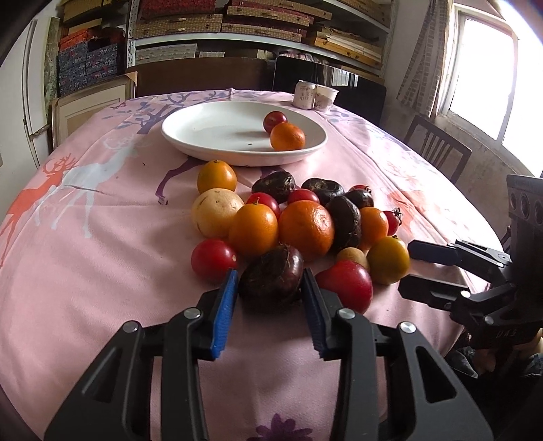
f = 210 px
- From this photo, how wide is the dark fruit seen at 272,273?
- approximately 3.1 cm
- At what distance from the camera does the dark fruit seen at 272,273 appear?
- approximately 10.9 cm
